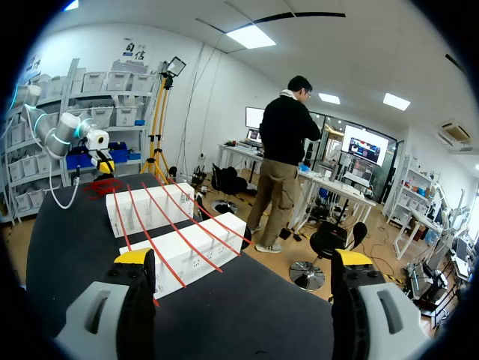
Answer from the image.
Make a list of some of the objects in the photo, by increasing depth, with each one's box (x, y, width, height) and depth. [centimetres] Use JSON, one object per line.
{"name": "white rectangular box", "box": [120, 213, 126, 85], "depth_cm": 25.4}
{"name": "white rectangular box", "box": [106, 183, 88, 55], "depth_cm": 39.1}
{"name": "black office chair", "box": [290, 222, 77, 69], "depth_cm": 114.4}
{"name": "white plastic bin", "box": [132, 74, 23, 18], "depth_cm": 131.9}
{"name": "white plastic bin", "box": [116, 106, 22, 20], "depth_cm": 132.2}
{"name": "black office chair", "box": [211, 164, 37, 50], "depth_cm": 194.6}
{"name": "computer monitor", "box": [245, 106, 19, 23], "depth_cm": 248.0}

